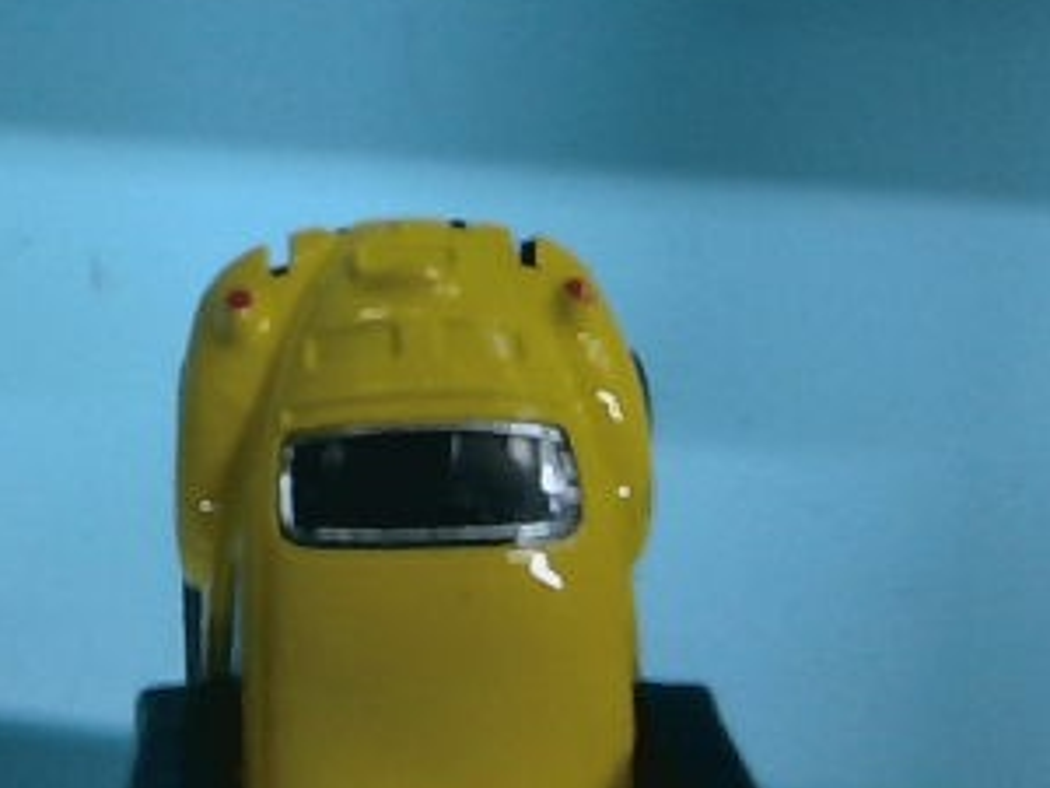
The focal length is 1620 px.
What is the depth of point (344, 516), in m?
0.14
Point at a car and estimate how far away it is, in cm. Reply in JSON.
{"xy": [418, 471], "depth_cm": 14.3}
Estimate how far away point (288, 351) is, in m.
0.15
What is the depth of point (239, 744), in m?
0.14
